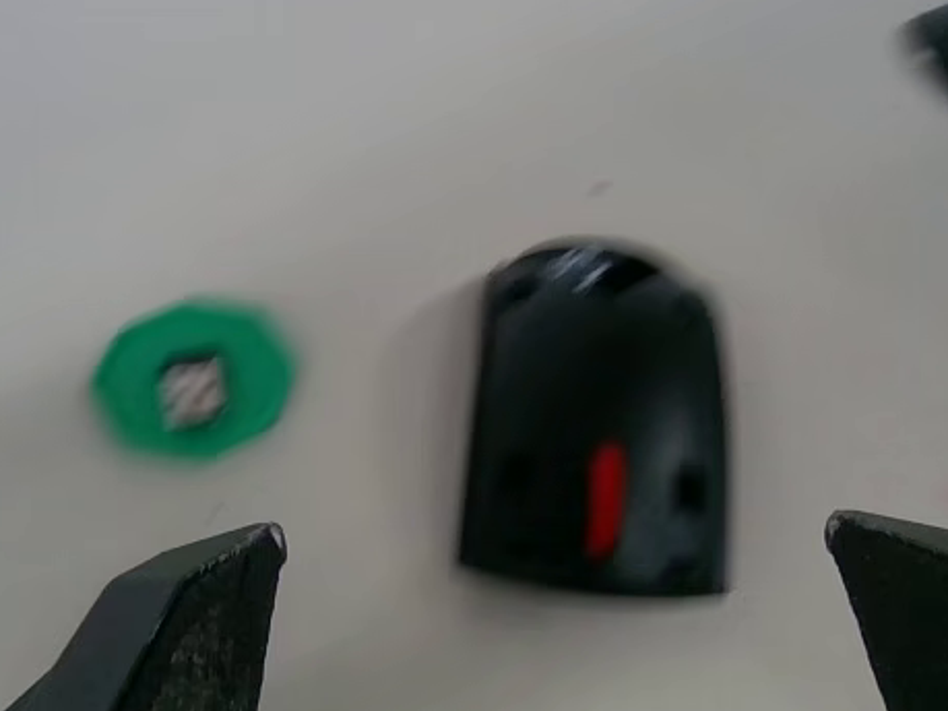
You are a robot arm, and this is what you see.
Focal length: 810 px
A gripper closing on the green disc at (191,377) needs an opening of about 1.8in.
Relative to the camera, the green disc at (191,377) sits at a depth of 7.7in.
